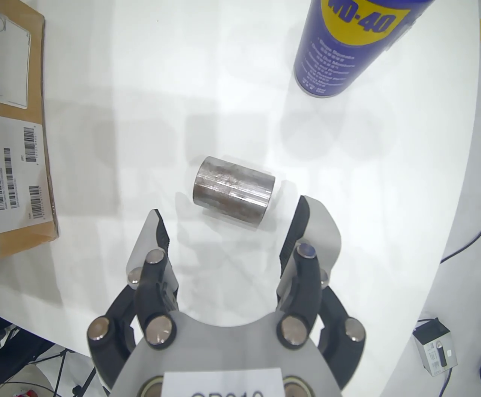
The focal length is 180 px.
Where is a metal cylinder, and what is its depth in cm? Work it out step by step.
Location: (234, 196)
Edges: (195, 177), (268, 203)
Span in the image = sqrt((268 - 195)**2 + (203 - 177)**2) = 77 px
Actual span ~ 5.1 cm
Depth = focal length * actual span / span in the image = 180 * 5.1 / 77 = 11.9 cm
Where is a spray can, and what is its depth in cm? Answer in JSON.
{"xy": [350, 44], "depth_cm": 7.3}
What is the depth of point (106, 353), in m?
0.062
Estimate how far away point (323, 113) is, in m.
0.132
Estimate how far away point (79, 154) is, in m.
0.171
